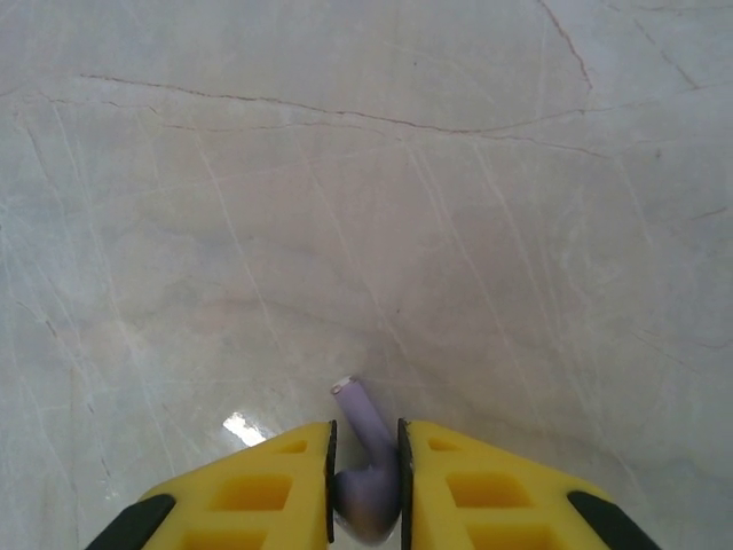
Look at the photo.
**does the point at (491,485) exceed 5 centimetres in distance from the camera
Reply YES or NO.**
YES.

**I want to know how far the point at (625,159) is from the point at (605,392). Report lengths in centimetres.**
4.2

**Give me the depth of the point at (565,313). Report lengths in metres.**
0.084

